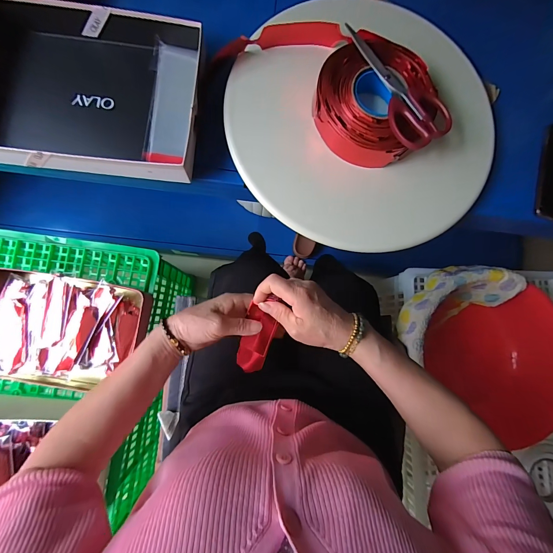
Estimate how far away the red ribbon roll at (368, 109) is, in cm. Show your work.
Edges: (345, 45), (400, 157)
Actual size parallel to the image plane ≈ 18.1 cm
Size in the image = √((400 − 345)² + (157 − 45)²) = 125 px
Focal length ≈ 290 px
Distance = focal length × actual size / size in the image = 290 × 18.1 / 125 = 42.0 cm
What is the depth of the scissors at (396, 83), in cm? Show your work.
Edges: (345, 23), (420, 148)
Actual size parallel to the image plane ≈ 20.0 cm
Size in the image = √((420 − 345)² + (148 − 23)²) = 146 px
Distance = focal length × actual size / size in the image = 290 × 20.0 / 146 = 39.7 cm
